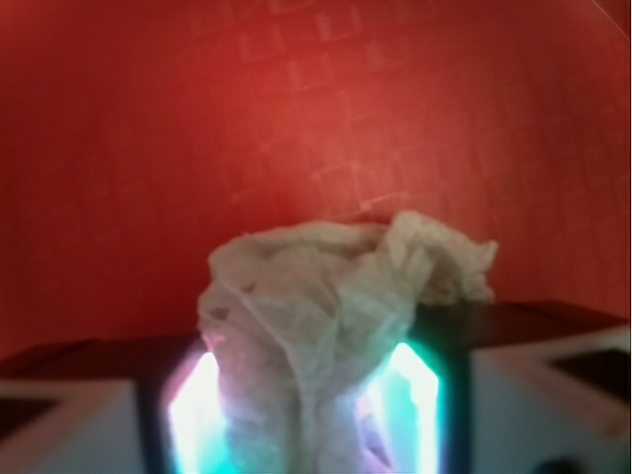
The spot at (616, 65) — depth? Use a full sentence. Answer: The spot at (616, 65) lies at roughly 0.073 meters from the camera.
